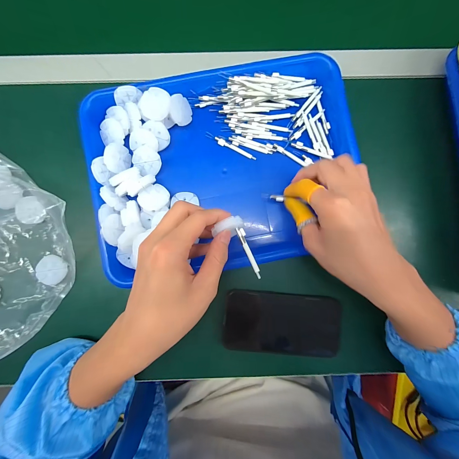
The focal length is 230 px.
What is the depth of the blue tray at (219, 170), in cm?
28.9
